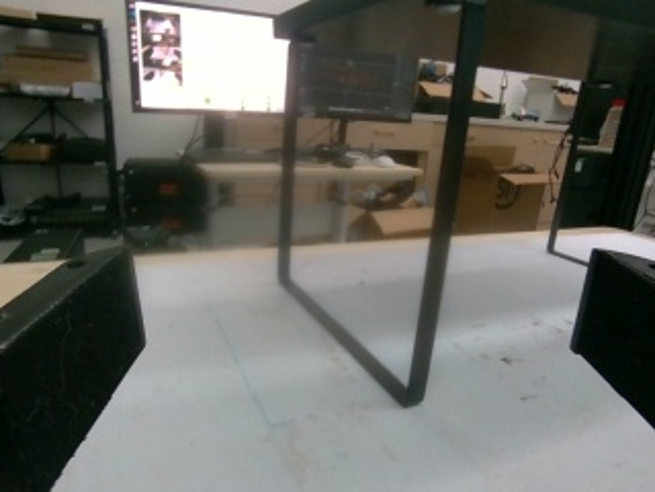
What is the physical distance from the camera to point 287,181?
1.230ft

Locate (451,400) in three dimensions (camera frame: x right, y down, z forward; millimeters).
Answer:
(69, 87, 250)

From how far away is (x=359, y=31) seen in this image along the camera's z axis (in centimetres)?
28.3

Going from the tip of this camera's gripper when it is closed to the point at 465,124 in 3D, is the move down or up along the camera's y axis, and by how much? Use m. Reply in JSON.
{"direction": "up", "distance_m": 0.060}

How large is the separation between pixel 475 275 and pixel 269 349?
10.10 inches

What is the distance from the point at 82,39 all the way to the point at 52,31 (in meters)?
0.160

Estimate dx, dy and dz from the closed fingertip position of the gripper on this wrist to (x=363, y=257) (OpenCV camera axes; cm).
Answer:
(3.2, 0.6, 37.2)

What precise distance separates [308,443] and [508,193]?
2.764m

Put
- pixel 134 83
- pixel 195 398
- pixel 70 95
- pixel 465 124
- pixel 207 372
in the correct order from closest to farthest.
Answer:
pixel 465 124, pixel 195 398, pixel 207 372, pixel 134 83, pixel 70 95

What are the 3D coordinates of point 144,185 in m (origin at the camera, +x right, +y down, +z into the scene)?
(-1.032, -0.339, 2.453)

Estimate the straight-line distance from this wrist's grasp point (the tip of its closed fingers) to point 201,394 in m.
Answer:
0.163

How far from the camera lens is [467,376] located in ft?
0.900

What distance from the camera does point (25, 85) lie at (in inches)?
92.69

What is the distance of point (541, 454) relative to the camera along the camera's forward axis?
0.708ft

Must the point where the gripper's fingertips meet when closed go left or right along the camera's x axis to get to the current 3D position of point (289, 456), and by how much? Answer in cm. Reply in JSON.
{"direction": "left", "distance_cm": 2.4}

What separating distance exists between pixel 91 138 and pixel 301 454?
301.4 cm

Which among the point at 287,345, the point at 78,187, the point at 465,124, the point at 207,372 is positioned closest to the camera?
the point at 465,124

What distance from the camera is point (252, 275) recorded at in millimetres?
407

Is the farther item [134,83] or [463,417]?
[134,83]

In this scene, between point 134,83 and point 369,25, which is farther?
point 134,83

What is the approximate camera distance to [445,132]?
7.88 inches

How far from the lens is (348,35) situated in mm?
301

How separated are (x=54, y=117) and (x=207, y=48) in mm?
1689

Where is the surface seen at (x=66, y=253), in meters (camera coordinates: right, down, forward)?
(-0.855, 0.024, 1.414)

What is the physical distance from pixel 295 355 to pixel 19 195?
117.84 inches

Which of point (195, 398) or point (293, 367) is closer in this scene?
point (195, 398)

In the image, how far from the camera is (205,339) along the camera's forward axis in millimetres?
291
